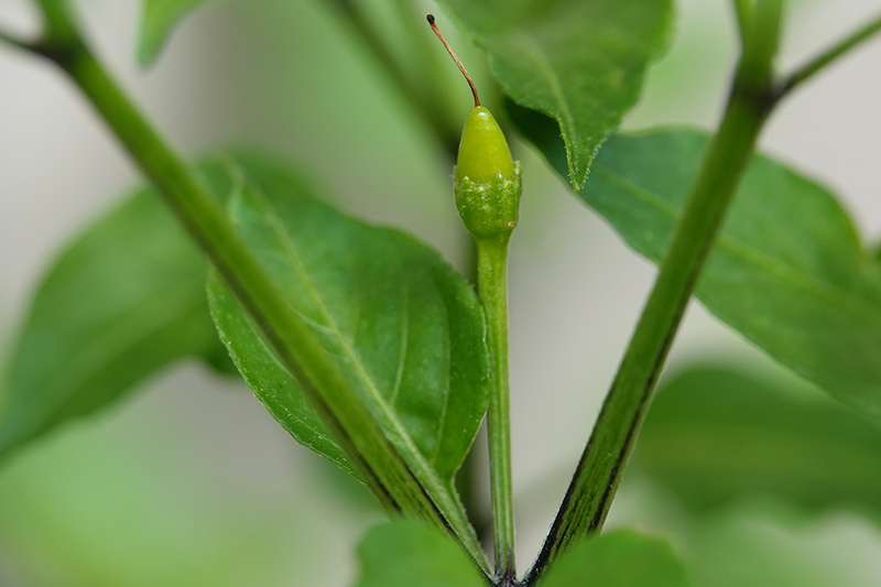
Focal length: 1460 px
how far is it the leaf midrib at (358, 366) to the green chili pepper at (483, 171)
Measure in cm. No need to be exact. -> 2 cm
